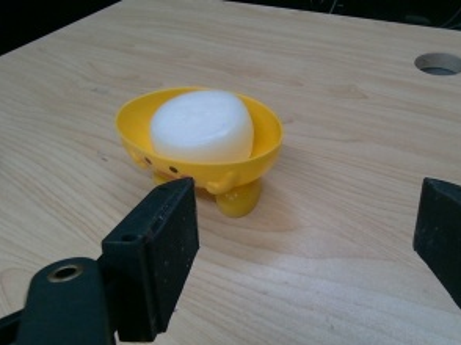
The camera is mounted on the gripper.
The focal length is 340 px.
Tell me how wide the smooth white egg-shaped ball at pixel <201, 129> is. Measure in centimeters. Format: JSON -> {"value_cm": 6.3}
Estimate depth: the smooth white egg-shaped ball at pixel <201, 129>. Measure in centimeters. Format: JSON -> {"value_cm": 20.6}
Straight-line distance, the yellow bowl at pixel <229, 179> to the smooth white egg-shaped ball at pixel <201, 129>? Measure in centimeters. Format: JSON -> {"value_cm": 3.5}
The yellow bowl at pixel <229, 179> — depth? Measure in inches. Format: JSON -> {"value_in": 8.0}
